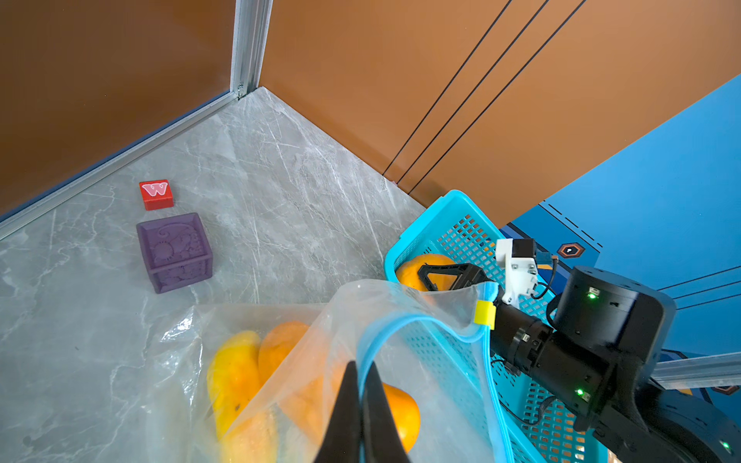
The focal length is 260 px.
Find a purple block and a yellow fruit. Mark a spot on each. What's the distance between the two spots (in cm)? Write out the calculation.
Purple block: at (176, 249), depth ≈ 26.3 cm
Yellow fruit: at (232, 378), depth ≈ 23.5 cm
Difference across the image ≈ 12.8 cm
Depth difference = 26.3 - 23.5 = 2.8 cm
Straight-line distance = sqrt(difference across the image^2 + depth difference^2) = sqrt(12.8^2 + 2.8^2) = 13.1 cm
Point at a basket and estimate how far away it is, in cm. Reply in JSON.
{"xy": [454, 230], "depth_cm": 48.5}
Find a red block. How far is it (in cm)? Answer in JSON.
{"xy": [155, 190], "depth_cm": 31.3}
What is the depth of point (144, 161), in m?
0.34
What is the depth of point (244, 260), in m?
0.34
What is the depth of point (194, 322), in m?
0.28
